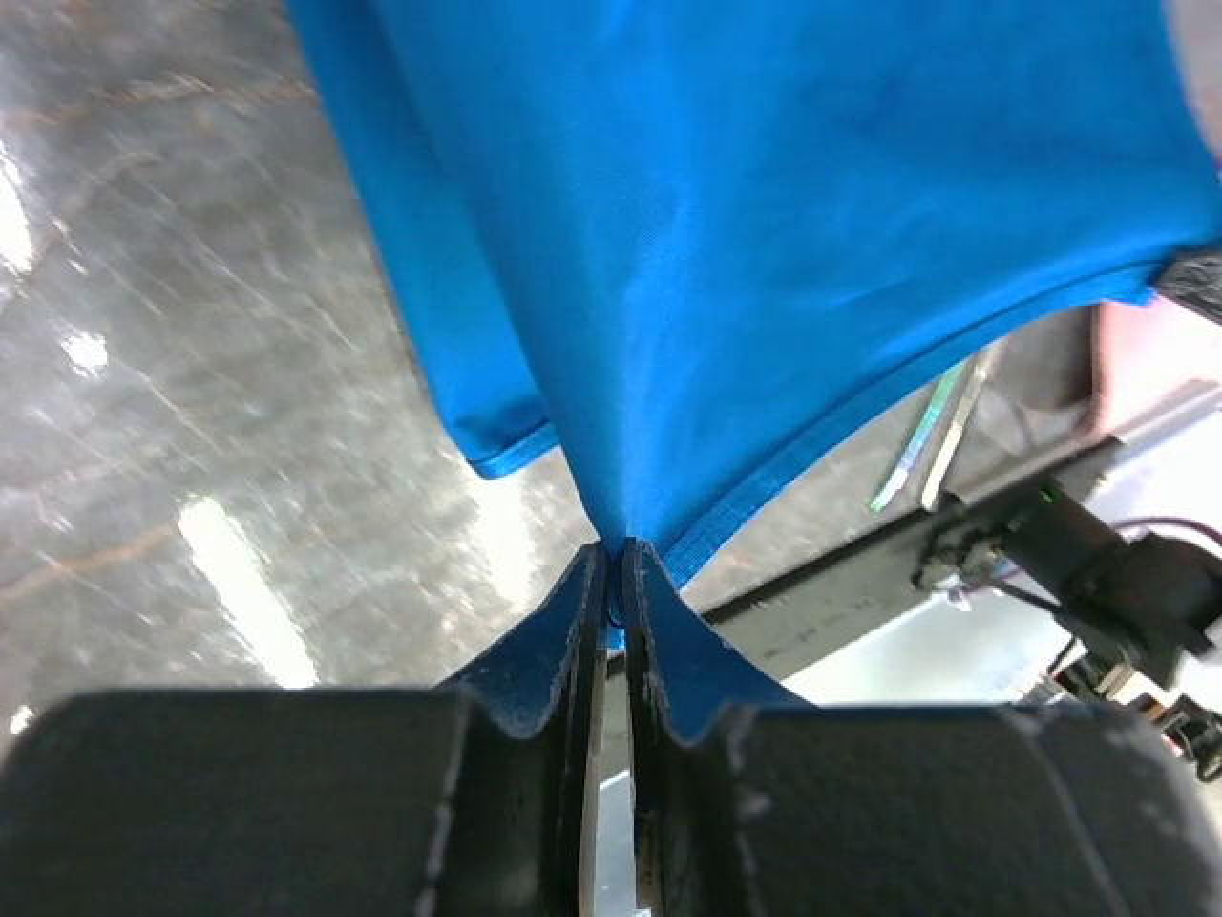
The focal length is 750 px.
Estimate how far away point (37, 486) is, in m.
0.191
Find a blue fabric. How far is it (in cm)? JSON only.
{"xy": [684, 234], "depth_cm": 20.5}
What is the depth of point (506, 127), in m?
0.172
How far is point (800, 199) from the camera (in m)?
0.213
